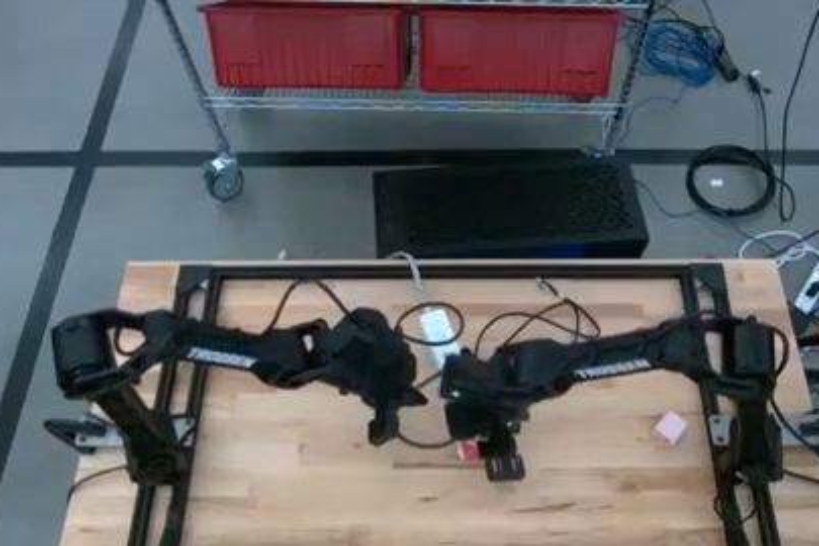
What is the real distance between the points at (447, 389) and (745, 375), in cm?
36.5
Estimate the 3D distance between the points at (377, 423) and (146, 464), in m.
0.329
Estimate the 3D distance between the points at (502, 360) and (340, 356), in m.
0.219
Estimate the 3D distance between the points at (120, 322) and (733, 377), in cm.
68.8
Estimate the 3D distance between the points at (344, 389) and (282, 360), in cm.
13.5
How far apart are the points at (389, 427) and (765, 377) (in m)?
0.484
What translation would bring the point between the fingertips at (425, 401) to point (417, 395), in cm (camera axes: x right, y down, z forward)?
-1.2, -1.0, -1.5
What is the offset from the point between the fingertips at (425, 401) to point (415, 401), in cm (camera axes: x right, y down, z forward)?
-1.5, -0.2, -2.8
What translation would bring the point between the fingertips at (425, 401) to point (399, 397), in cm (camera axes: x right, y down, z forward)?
-3.8, -1.0, -6.6
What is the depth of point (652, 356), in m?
0.715
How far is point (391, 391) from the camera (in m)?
0.956
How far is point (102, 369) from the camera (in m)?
0.687
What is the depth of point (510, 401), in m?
0.832
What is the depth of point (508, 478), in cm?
92.9
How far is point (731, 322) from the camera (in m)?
0.727
